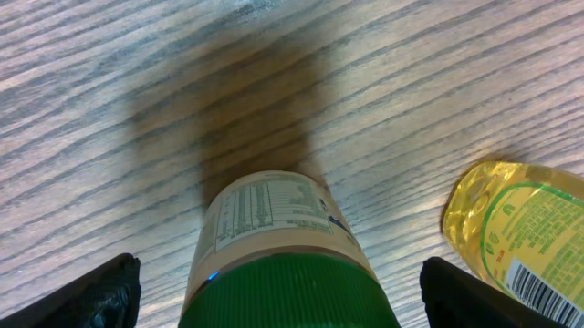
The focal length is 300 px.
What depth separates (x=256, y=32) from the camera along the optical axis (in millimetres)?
117

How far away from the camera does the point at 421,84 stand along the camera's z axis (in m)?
0.134

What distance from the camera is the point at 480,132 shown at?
5.80 inches

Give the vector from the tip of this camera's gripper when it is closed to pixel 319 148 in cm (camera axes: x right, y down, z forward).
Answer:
(1.4, -4.2, 4.4)

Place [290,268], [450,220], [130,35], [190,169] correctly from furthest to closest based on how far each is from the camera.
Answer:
[450,220] > [190,169] > [130,35] > [290,268]

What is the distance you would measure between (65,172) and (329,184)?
0.119 m

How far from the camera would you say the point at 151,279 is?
153mm

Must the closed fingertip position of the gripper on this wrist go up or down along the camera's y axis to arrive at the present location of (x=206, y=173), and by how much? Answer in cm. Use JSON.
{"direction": "up", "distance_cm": 3.0}

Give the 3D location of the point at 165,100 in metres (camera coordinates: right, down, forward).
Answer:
(-0.051, -0.026, 0.121)

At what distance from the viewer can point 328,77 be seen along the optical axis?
0.417 feet

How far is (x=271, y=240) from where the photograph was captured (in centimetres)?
8.8

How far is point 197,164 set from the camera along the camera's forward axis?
133 mm

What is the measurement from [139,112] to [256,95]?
4.9cm

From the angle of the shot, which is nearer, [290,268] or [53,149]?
[290,268]

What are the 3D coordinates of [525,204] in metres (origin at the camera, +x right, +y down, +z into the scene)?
(0.099, 0.018, 0.123)

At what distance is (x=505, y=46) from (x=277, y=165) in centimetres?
11.7

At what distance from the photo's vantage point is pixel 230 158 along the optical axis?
0.442 feet

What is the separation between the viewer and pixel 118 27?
109 mm

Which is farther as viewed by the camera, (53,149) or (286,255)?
(53,149)

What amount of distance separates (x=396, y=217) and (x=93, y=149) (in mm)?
150

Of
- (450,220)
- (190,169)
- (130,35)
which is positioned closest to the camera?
(130,35)

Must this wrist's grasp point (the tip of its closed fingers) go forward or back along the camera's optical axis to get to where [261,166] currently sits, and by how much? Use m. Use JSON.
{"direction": "forward", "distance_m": 0.043}

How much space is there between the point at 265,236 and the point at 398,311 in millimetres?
145

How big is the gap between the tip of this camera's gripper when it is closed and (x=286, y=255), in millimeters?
16

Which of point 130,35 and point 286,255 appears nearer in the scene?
point 286,255

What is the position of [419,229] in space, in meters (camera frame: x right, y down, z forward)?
(0.073, 0.037, 0.165)

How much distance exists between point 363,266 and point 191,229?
0.294ft
